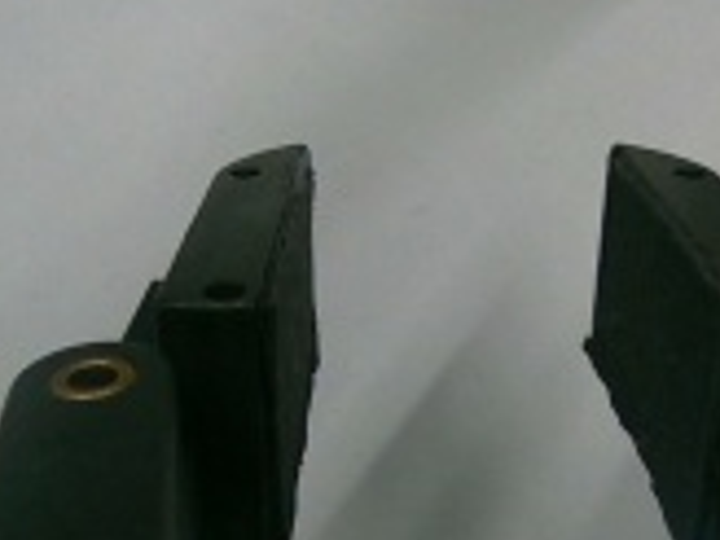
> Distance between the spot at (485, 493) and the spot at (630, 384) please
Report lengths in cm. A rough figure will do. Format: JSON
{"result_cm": 3}
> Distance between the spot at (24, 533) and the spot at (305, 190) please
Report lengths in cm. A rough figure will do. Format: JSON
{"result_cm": 5}
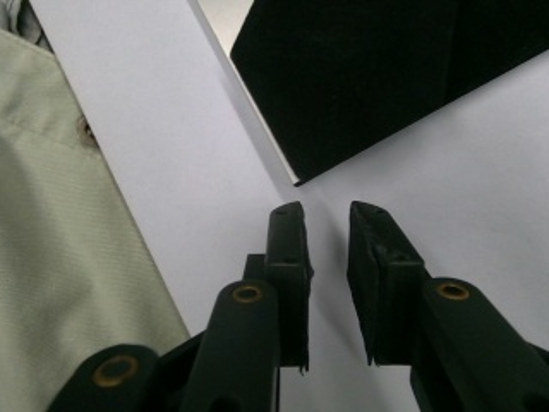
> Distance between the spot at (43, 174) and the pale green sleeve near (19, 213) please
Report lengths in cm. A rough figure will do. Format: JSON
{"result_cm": 2}
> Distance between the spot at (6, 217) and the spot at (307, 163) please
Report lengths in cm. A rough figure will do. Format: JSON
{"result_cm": 15}
